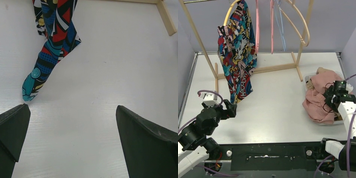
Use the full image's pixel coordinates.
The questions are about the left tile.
remaining gripper advance to the comic-print shorts at [55, 35] (cm): 9
the comic-print shorts at [55, 35] left-right relation to gripper: left
